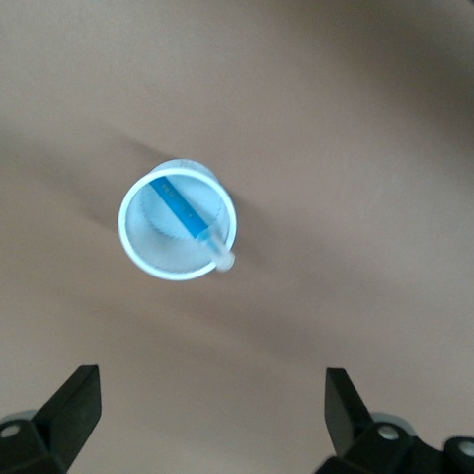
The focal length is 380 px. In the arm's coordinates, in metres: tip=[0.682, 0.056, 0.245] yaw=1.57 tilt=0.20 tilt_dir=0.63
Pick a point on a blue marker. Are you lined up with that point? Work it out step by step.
Blue marker: at (179, 209)
Spot straight below the gripper: (204, 254)
Gap right in the image ≈ -0.020 m
Gap up in the image ≈ 0.032 m
Image right, in the arm's axes = (cos(yaw), sin(yaw)) = (cos(1.57), sin(1.57)) = (0.001, 1.000)
Image up, in the arm's axes = (-sin(yaw), cos(yaw)) = (-1.000, 0.001)
Move = gap right · image right + gap up · image up = -0.020 · (0.001, 1.000) + 0.032 · (-1.000, 0.001) = (-0.032, -0.020) m
New position = tip + move = (0.682, 0.056) + (-0.032, -0.020) = (0.650, 0.036) m
Length of the move = √((-0.032)² + (-0.020)²) = 0.038 m
Lined up (within 0.02 m)? 0.038 ≥ 0.02, so no
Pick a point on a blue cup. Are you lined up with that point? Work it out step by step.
Blue cup: at (128, 238)
Spot straight below the gripper: (204, 254)
Gap right in the image ≈ -0.057 m
Gap up in the image ≈ 0.023 m
Image right, in the arm's axes = (cos(yaw), sin(yaw)) = (cos(1.57), sin(1.57)) = (0.001, 1.000)
Image up, in the arm's axes = (-sin(yaw), cos(yaw)) = (-1.000, 0.001)
Move = gap right · image right + gap up · image up = -0.057 · (0.001, 1.000) + 0.023 · (-1.000, 0.001) = (-0.023, -0.057) m
New position = tip + move = (0.682, 0.056) + (-0.023, -0.057) = (0.659, -0.001) m
Length of the move = √((-0.023)² + (-0.057)²) = 0.061 m
Lined up (within 0.02 m)? 0.061 ≥ 0.02, so no
